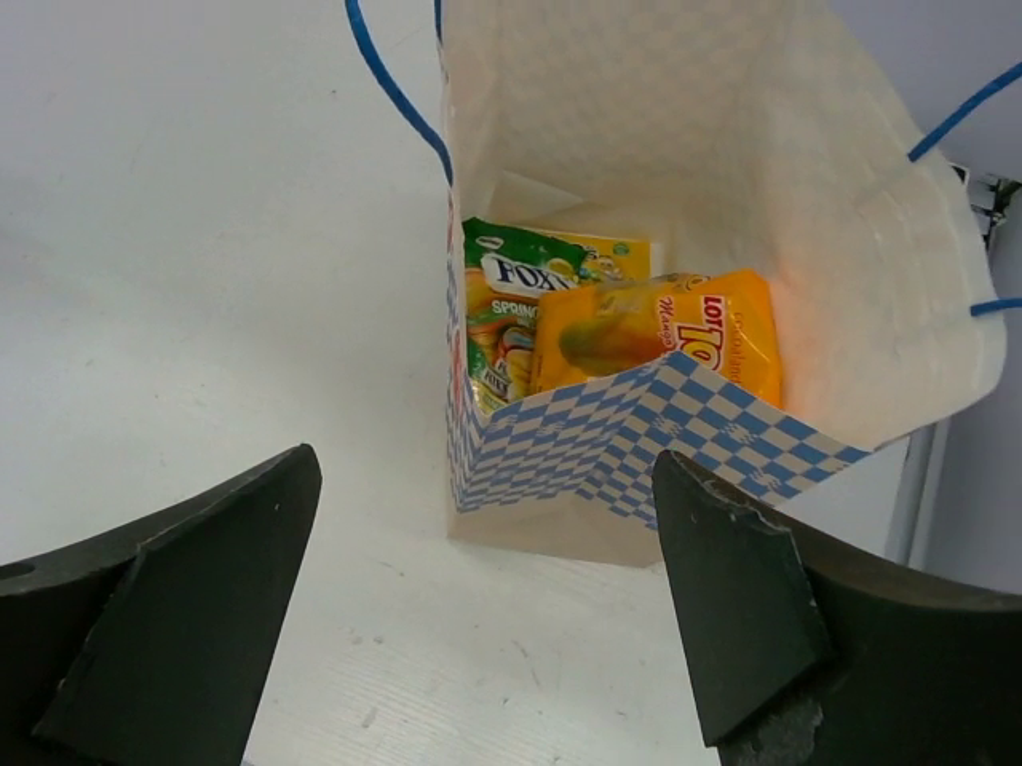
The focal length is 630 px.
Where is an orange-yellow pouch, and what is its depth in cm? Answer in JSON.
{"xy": [663, 335], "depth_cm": 38.3}
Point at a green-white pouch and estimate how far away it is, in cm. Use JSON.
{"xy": [527, 262], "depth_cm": 46.2}
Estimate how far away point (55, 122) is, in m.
0.586
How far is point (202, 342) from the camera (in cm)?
52.1
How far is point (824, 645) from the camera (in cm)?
7.0
